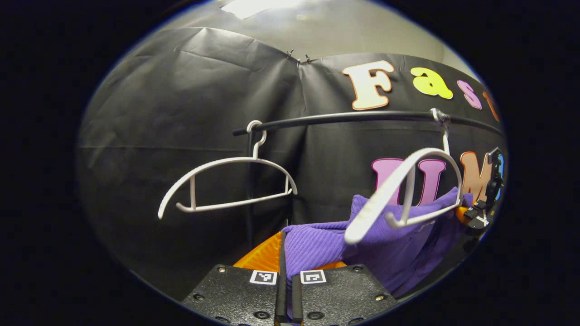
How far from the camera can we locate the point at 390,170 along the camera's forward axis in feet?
1.431

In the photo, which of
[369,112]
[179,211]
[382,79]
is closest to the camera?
[369,112]

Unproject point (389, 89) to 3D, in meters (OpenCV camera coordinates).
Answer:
(0.423, -0.365, 0.423)

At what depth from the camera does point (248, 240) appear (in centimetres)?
26.0

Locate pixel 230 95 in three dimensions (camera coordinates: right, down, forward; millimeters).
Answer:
(-182, -247, 371)

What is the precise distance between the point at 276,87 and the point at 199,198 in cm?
54.4

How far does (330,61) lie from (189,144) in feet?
2.829

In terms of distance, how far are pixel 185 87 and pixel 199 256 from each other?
546mm

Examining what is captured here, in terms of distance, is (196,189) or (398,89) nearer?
(196,189)

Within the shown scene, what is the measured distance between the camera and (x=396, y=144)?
0.421 m

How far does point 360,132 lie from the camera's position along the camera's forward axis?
0.508 metres

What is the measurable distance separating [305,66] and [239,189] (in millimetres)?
885

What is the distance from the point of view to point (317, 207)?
0.564m

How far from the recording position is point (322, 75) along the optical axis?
0.636 meters

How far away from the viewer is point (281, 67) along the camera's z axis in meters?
0.576

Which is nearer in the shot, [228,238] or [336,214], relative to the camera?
[228,238]

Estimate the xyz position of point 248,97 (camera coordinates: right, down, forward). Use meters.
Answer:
(-0.139, -0.258, 0.419)

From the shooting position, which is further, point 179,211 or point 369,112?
point 179,211

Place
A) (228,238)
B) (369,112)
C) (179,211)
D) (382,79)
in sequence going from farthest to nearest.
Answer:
(382,79)
(228,238)
(179,211)
(369,112)

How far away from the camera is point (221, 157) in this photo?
0.347 m

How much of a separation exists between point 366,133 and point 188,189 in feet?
2.028

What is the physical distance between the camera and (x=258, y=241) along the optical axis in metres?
0.458

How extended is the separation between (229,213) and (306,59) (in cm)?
107.9
